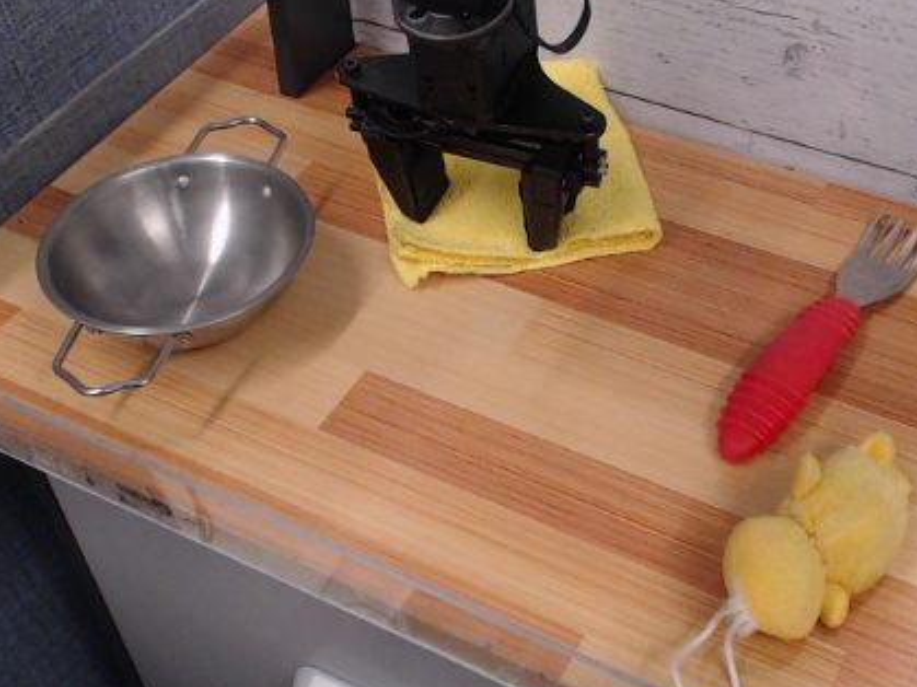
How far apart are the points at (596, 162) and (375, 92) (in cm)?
8.3
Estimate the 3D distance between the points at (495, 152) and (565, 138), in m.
0.028
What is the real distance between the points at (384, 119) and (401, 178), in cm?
2.3
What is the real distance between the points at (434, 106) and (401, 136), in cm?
2.7
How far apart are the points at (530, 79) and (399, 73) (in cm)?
4.8
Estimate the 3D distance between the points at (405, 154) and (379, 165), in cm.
1.1
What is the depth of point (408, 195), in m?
0.503
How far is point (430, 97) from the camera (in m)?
0.461
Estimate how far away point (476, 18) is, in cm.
42.5
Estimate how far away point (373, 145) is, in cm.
48.7
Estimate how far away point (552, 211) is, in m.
0.478
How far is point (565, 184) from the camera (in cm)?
47.5
